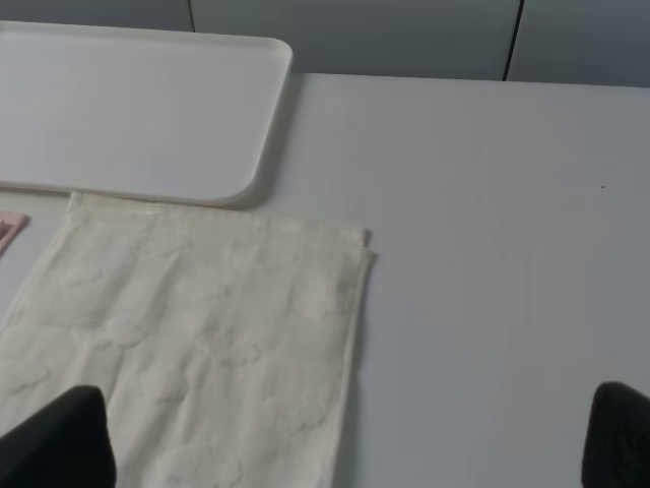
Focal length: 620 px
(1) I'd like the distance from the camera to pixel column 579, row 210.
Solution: 19.9 in.
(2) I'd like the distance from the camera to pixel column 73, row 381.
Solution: 15.8 in.
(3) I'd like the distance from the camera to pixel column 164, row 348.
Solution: 16.4 in.
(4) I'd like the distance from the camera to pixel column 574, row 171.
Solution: 21.0 in.
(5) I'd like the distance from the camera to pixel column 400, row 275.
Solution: 18.1 in.
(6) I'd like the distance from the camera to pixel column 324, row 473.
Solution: 14.1 in.
